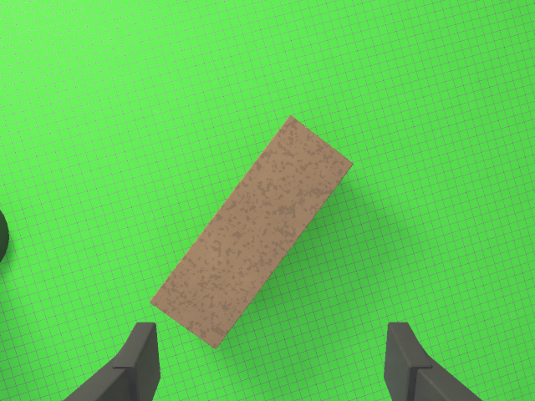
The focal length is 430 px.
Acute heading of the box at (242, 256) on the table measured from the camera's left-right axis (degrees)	53
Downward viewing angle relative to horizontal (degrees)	85
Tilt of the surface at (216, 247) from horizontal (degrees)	0
